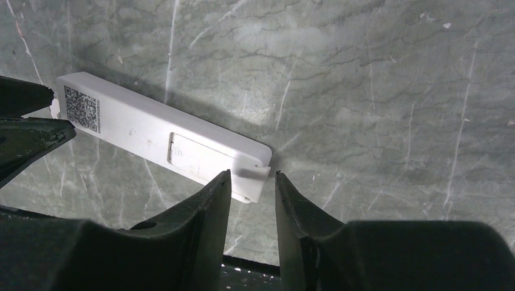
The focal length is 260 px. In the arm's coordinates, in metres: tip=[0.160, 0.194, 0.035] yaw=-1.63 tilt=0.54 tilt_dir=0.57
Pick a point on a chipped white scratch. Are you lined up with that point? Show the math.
Chipped white scratch: pixel (27, 51)
Going straight down, the gripper lands at: (255, 173)
Gap right in the picture ≈ -0.187 m
Gap up in the picture ≈ 0.061 m
Picture right, in the arm's axes = (cos(yaw), sin(yaw)) = (cos(-1.63), sin(-1.63)) = (-0.059, -0.998)
Picture up, in the arm's axes = (-sin(yaw), cos(yaw)) = (0.998, -0.059)
Move = gap right × picture right + gap up × picture up = -0.187 × (-0.059, -0.998) + 0.061 × (0.998, -0.059) = (0.072, 0.183) m
Target = tip + move = (0.160, 0.194) + (0.072, 0.183) = (0.232, 0.377) m
Distance to move = √(0.072² + 0.183²) = 0.197 m
Lined up (within 0.02 m)? 0.197 ≥ 0.02, so no
